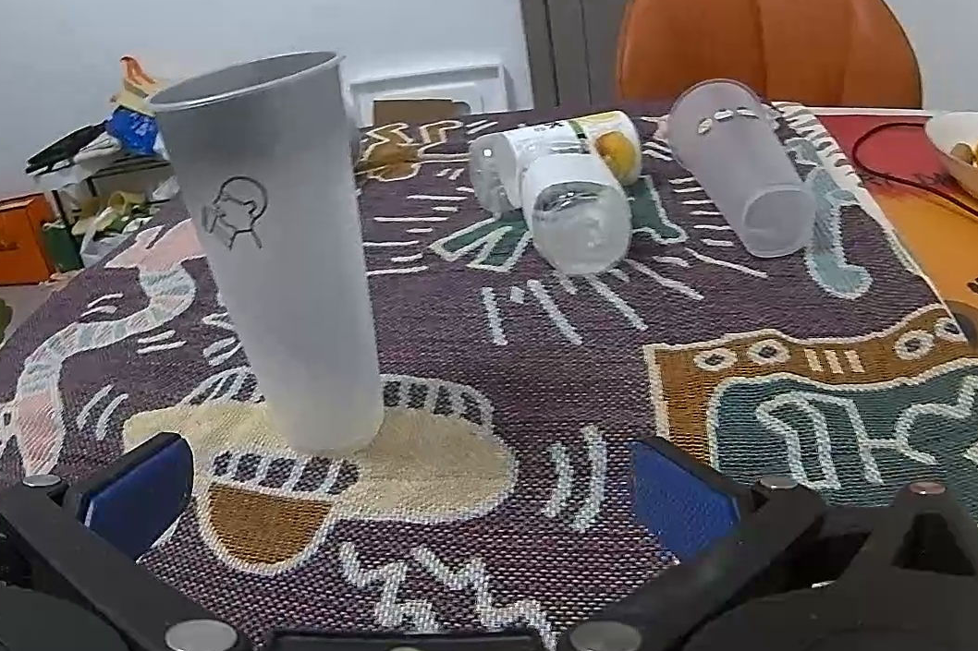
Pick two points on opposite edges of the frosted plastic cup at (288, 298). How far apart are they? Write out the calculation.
Actual size ≈ 19.1 cm
Edges: (242, 64), (319, 453)
Size in the image = √((319 − 242)² + (453 − 64)²) = 397 px
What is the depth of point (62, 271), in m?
2.36
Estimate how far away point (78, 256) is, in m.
2.25
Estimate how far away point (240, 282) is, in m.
0.28
